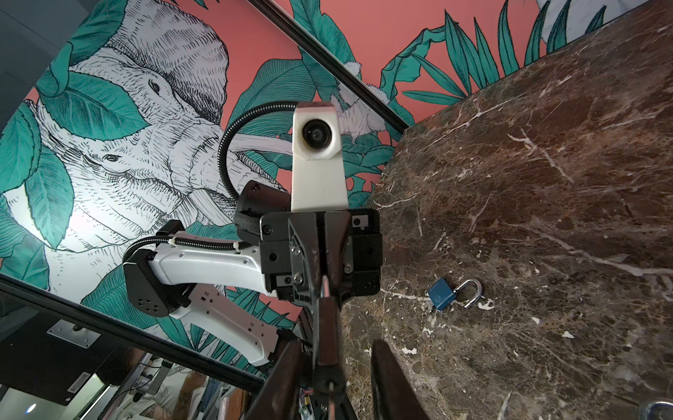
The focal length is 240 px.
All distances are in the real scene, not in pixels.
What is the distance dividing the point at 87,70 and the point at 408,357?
1.00 meters

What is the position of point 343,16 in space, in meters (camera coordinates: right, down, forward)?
(0.027, -0.535, 0.670)

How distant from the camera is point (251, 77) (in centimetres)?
76.3

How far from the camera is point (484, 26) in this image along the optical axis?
49.7 centimetres

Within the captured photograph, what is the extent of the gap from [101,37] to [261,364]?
0.89 m

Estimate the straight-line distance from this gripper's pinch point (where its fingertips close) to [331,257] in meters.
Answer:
0.05

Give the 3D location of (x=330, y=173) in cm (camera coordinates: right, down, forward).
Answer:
(-0.3, -3.3, 19.0)

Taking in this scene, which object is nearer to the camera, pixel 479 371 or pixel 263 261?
pixel 263 261

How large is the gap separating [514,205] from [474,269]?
0.10 m

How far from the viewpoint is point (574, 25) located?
0.42 meters

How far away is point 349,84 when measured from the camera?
848mm

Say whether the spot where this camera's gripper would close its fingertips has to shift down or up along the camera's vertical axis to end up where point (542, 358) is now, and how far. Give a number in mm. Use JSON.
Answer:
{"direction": "down", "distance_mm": 81}

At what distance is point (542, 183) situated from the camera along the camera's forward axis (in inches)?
12.83

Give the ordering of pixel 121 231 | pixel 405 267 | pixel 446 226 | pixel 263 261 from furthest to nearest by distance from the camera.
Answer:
1. pixel 121 231
2. pixel 405 267
3. pixel 446 226
4. pixel 263 261

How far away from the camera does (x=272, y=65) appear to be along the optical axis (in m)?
0.78

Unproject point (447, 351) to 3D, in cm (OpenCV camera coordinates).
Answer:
(15.4, 17.0, 32.0)

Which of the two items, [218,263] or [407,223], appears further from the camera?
[407,223]

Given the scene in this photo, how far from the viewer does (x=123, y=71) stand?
656 millimetres

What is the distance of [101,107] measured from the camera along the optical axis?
64.4 centimetres

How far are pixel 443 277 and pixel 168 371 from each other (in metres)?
0.97

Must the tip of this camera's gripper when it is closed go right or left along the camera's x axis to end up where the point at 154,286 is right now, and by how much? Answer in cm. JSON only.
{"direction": "left", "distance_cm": 25.4}

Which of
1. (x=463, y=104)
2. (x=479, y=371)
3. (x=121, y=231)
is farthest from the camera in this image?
(x=121, y=231)

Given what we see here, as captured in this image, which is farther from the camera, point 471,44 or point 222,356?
point 222,356

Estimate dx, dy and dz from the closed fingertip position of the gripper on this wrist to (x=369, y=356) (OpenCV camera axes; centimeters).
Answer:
(6.8, 19.3, 34.7)

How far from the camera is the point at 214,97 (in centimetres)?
73.0

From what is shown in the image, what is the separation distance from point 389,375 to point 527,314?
11.21 inches

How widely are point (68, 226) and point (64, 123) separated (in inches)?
10.11
